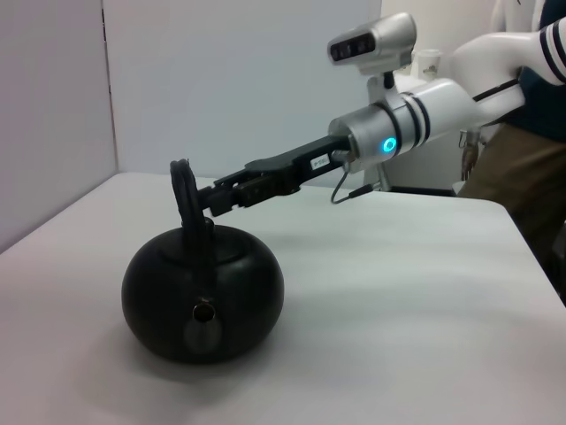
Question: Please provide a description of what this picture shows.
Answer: A robotic arm with a black gripper reaches toward the handle of a round black teapot on a white table, while a person is partly visible in the background.

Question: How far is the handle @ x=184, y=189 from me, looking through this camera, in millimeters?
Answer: The handle @ x=184, y=189 has a depth from the camera of 383 millimeters.

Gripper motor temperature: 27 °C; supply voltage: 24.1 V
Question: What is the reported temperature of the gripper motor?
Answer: It is 27 °C.

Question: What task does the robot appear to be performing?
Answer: The robot appears to be grasping the teapot by its handle.

